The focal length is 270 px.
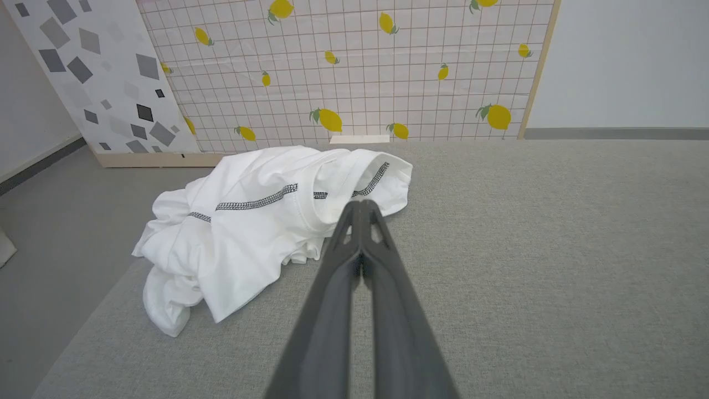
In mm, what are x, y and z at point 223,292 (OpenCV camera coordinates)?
(-109, 87, 223)

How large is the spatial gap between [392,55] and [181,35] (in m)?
0.688

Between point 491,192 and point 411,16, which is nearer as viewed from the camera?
point 491,192

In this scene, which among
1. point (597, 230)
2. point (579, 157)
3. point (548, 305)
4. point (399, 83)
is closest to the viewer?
point (548, 305)

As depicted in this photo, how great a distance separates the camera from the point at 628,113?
103.1 cm

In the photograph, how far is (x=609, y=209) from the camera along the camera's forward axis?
0.966 feet

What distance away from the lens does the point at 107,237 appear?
879 millimetres

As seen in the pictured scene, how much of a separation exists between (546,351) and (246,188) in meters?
0.292

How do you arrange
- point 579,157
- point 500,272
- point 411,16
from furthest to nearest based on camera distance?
1. point 411,16
2. point 579,157
3. point 500,272

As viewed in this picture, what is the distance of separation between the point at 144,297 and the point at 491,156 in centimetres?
46.3

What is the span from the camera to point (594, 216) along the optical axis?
0.944 feet

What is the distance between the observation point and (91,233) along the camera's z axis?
2.952 feet

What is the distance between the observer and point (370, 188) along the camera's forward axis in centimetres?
30.6

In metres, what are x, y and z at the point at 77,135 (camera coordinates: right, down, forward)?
(-1.554, -0.299, 1.447)

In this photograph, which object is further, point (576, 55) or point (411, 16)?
point (576, 55)

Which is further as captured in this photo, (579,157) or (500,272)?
(579,157)

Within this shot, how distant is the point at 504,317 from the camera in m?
0.213

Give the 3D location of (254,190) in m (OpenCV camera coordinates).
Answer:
(-0.099, 0.002, 0.269)

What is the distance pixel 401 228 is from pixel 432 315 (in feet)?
0.324

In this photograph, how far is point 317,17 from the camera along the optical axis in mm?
796

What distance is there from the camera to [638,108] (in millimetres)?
1015

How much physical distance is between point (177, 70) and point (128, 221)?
0.562 meters

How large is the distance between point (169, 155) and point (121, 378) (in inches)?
45.66
